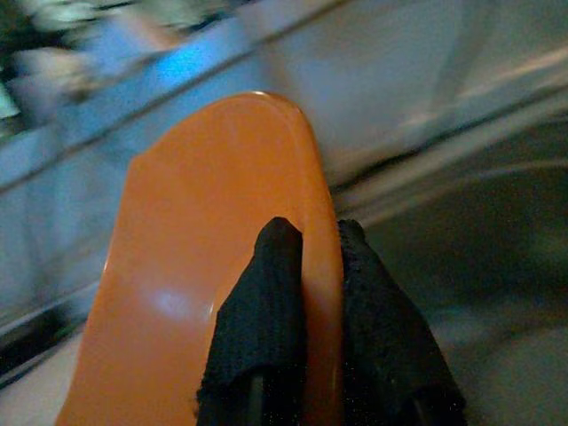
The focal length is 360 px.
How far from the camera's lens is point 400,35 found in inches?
15.10

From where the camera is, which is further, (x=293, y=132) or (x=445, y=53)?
(x=445, y=53)

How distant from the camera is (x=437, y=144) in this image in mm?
421

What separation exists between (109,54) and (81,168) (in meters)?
0.14

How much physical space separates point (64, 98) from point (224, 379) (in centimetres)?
42.9

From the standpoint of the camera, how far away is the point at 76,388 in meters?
0.19

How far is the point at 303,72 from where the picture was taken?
394 mm

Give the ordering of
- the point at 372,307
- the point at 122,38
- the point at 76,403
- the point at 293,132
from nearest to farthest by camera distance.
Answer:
the point at 372,307 → the point at 293,132 → the point at 76,403 → the point at 122,38

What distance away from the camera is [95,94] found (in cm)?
37.5

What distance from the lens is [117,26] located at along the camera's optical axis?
0.35m

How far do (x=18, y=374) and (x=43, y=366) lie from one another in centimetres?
4.7

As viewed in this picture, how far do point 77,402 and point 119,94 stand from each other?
0.995ft

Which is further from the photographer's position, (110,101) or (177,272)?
(110,101)

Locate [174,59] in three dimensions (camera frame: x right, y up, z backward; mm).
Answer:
(-116, 156, -369)

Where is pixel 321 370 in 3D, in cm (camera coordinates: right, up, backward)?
(0.6, -2.8, -6.1)

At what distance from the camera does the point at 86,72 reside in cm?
37.0

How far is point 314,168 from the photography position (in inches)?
3.55

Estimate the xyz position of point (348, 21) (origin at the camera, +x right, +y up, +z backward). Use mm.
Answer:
(69, 200, -376)

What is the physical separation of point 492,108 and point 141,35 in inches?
15.86

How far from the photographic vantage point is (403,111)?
1.386 feet

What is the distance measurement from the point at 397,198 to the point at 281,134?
29.2 cm

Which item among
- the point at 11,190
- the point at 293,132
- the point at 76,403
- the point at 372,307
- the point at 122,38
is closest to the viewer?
the point at 372,307

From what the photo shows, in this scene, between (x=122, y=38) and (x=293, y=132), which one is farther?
(x=122, y=38)
